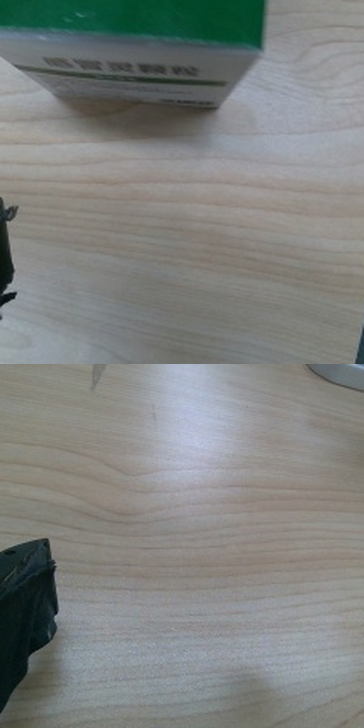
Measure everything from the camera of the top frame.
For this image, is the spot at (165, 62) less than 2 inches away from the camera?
No.

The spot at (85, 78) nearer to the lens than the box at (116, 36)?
No.

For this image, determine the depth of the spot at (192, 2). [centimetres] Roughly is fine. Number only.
9

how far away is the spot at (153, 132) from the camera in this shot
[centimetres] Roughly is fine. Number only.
17

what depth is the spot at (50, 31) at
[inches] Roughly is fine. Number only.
3

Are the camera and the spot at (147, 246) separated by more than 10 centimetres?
Yes.

